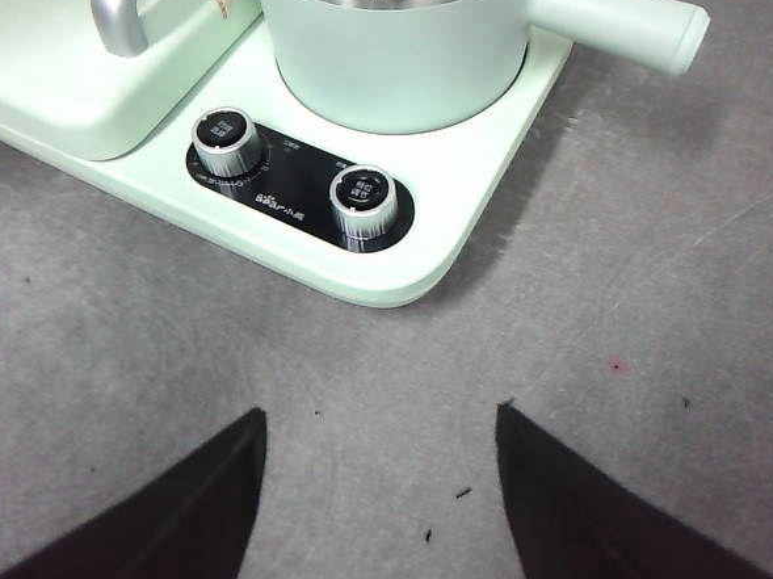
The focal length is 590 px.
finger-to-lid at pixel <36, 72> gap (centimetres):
31
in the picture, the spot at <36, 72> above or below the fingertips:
above
